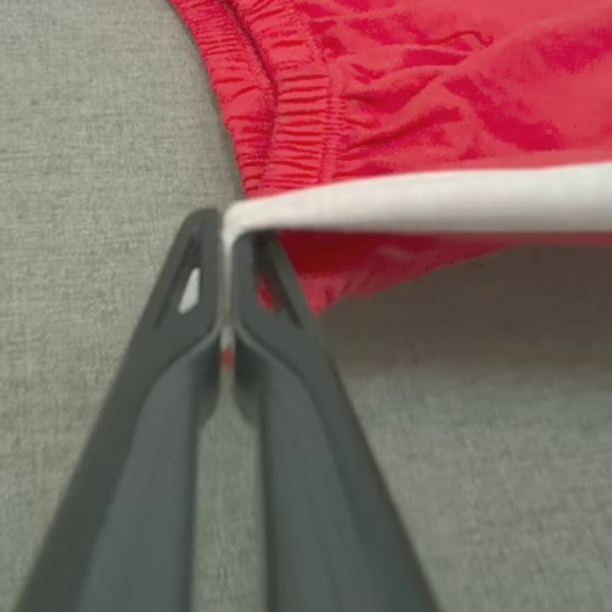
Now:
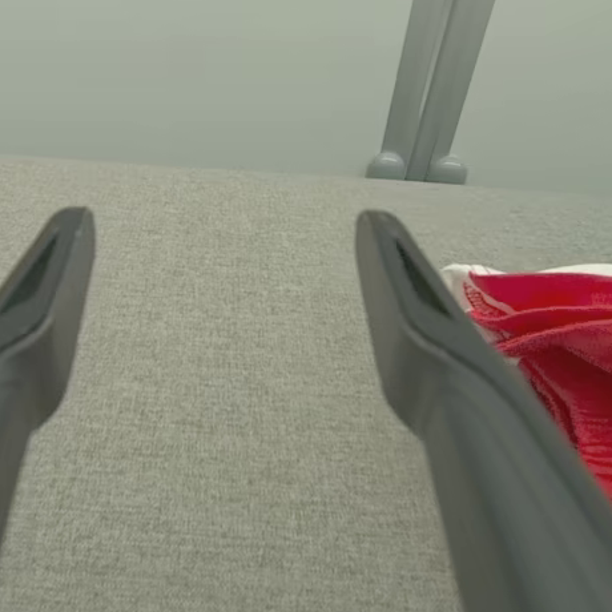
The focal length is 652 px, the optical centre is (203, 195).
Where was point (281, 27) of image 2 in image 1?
out of view
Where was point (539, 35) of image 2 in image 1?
out of view
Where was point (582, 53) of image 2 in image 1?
out of view
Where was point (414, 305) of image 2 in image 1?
on the gripper
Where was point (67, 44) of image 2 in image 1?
out of view
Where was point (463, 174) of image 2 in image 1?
out of view
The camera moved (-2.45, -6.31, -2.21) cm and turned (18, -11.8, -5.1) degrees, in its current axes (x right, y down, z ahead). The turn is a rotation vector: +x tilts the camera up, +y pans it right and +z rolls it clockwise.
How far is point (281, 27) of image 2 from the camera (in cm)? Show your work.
In image 1: out of view, so can't triangulate
Depth ≈ 64.3 cm
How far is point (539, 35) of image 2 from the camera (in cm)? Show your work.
In image 1: out of view, so can't triangulate
Depth ≈ 63.2 cm
